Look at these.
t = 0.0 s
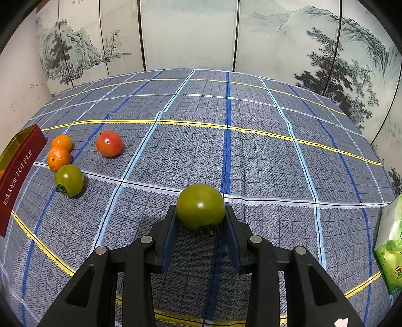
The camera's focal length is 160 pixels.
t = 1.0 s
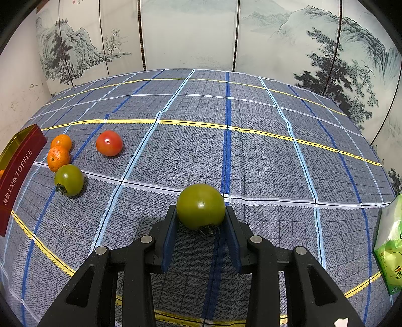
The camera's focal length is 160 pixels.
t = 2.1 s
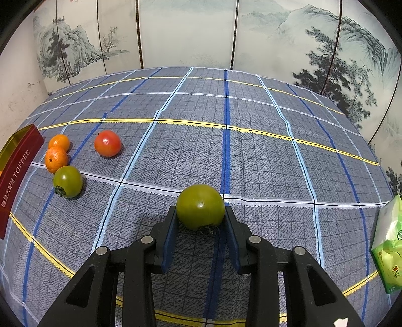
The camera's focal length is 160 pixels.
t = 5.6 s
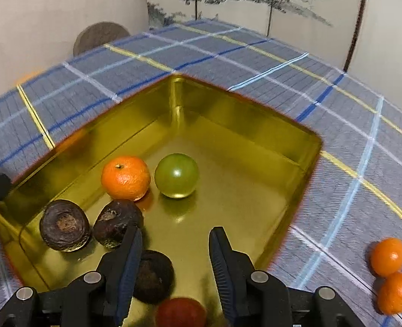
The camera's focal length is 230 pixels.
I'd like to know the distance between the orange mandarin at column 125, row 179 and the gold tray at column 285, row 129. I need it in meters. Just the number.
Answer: 0.151
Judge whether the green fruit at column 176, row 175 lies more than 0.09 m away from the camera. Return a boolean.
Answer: True
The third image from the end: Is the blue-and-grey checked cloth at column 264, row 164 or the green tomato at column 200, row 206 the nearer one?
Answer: green tomato
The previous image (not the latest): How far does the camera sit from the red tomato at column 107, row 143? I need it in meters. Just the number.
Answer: 0.152
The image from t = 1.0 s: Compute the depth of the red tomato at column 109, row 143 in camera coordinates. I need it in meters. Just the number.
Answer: 0.154
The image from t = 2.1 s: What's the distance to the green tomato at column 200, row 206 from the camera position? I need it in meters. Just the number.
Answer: 0.097
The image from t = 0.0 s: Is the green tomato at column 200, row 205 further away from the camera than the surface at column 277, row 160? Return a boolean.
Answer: False
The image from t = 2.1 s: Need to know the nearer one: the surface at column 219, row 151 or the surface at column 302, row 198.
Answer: surface at column 302, row 198
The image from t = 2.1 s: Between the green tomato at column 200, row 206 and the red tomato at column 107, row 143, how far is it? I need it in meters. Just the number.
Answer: 0.130
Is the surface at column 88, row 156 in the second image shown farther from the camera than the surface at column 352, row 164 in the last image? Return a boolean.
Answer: False
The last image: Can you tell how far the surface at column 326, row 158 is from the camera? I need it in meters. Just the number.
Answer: 0.241
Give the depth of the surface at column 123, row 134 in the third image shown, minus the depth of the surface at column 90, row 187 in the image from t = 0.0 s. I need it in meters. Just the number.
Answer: 0.054
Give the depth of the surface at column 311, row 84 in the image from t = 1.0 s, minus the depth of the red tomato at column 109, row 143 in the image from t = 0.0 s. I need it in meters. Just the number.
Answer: 0.374
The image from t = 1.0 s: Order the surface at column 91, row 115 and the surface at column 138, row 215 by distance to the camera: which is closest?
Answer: surface at column 138, row 215
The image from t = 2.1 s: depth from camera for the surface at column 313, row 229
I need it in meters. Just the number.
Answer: 0.115
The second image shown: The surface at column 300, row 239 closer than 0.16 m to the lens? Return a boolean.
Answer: True
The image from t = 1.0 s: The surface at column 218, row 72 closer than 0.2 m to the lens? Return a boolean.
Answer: False
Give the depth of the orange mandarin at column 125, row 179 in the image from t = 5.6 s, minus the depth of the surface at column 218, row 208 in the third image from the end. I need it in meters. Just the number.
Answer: 0.071
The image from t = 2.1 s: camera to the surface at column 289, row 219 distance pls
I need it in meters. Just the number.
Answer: 0.124
